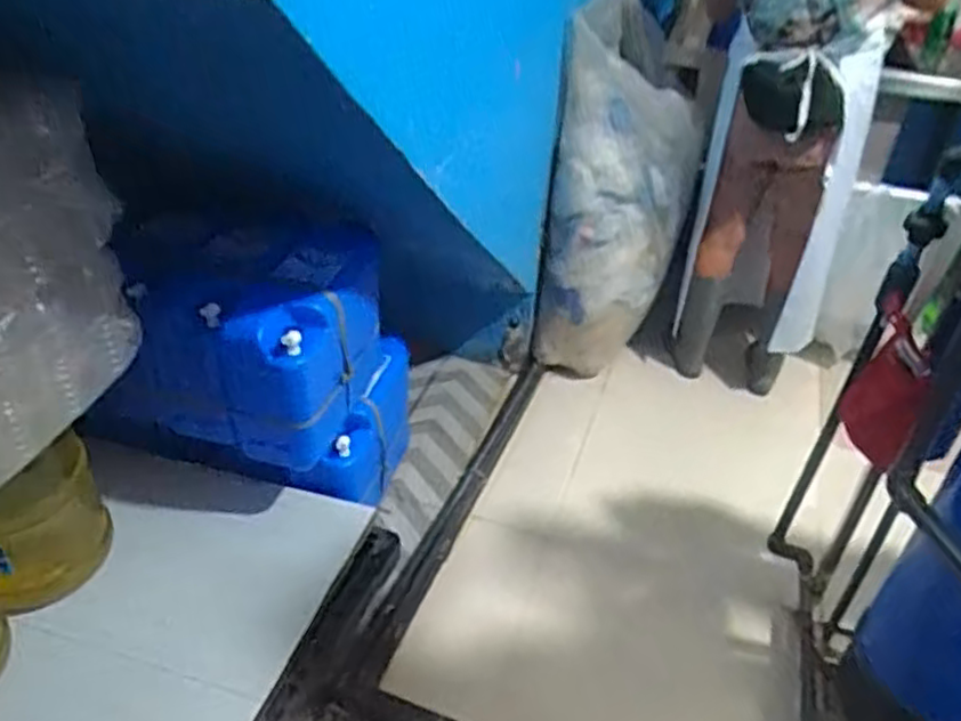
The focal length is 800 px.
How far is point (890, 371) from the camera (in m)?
1.312
